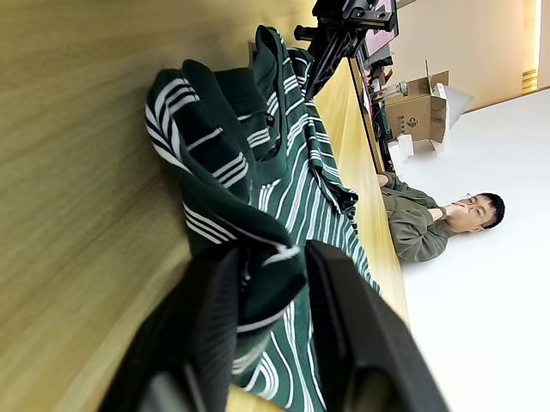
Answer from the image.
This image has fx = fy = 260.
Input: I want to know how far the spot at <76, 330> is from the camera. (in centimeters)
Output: 7.1 cm
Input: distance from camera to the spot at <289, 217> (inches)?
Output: 7.9 in
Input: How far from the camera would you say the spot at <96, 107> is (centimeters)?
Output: 8.9 cm
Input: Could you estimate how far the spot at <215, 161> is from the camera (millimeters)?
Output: 117 mm
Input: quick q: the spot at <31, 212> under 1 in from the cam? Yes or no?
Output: no
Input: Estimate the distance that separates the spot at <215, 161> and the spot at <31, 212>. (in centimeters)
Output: 6.6 cm
